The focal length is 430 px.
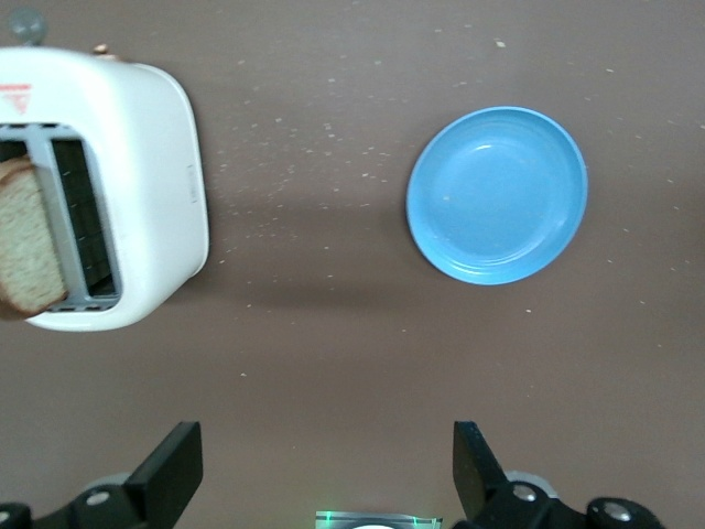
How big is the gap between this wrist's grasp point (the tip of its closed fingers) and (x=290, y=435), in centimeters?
47.4

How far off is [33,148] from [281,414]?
42.1 centimetres

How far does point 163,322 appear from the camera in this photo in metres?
0.538

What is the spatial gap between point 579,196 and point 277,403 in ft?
1.498

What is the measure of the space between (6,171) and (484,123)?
422 mm

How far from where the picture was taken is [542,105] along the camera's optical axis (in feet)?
1.512

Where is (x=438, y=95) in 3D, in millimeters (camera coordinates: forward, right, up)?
(456, 89, 186)

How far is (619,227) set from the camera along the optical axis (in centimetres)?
50.7

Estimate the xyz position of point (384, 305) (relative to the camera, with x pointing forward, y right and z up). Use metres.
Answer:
(0.536, 0.036, -0.046)

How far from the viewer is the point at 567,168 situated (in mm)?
466

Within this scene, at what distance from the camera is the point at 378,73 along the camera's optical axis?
0.448m

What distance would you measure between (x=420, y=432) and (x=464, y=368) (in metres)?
0.116

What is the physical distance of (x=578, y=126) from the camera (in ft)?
1.537

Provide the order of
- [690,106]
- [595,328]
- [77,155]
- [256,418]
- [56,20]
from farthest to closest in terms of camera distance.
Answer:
[256,418] > [595,328] > [690,106] > [56,20] > [77,155]

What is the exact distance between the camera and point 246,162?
47.6 centimetres

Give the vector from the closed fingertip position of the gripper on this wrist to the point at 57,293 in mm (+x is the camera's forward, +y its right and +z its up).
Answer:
(179, -232, 42)

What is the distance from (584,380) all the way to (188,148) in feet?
1.874

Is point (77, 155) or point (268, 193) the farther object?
point (268, 193)

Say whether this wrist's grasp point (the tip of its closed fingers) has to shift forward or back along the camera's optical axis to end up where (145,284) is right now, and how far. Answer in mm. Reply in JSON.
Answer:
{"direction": "forward", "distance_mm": 190}

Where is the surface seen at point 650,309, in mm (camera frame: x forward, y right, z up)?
(542, 377, -51)

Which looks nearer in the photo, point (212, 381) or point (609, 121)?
point (609, 121)

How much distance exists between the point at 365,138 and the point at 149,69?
8.75 inches

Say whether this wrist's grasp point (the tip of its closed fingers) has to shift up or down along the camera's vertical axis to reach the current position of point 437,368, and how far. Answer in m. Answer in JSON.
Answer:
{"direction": "down", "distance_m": 0.070}

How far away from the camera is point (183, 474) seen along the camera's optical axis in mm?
134

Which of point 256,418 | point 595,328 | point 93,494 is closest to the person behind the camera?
point 93,494

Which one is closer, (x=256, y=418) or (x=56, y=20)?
(x=56, y=20)

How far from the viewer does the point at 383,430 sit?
59.8cm
